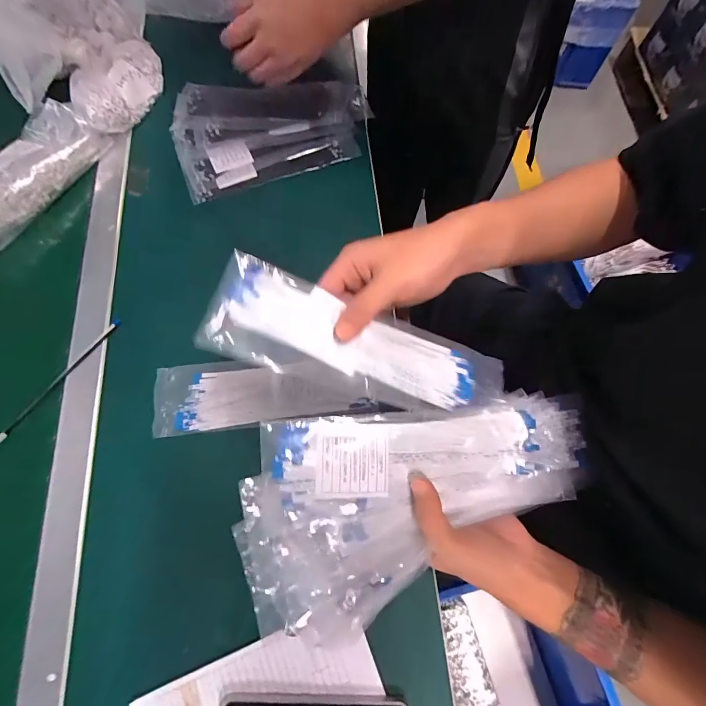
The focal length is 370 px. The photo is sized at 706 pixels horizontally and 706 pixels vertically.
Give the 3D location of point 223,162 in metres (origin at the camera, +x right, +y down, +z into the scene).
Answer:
(-0.182, -0.268, 0.525)

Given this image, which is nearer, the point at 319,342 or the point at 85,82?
the point at 319,342

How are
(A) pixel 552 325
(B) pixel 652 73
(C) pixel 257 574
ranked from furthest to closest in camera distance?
(B) pixel 652 73 > (A) pixel 552 325 > (C) pixel 257 574

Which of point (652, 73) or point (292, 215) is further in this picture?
point (652, 73)

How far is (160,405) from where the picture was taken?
16.56 inches

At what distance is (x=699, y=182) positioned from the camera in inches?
12.90

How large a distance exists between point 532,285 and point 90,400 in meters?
0.550

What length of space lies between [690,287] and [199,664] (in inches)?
23.89

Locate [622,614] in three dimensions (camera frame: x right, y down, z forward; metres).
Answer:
(0.200, 0.194, 0.276)

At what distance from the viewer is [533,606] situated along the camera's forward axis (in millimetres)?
278

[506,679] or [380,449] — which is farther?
[506,679]

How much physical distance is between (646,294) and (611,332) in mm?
51

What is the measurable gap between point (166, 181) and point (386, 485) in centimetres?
49.7

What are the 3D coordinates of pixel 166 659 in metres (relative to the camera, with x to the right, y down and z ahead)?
(-0.172, 0.283, 0.343)

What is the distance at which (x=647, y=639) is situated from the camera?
0.273 m

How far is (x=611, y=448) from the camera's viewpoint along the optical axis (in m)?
0.402

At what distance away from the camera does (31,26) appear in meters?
0.497

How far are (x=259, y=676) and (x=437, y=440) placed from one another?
27.4cm

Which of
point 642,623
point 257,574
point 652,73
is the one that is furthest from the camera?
point 652,73

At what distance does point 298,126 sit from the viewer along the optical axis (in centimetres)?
54.3

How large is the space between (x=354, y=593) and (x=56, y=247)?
594mm

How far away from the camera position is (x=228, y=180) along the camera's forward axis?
52.2 cm

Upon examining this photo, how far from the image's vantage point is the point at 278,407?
1.378 feet
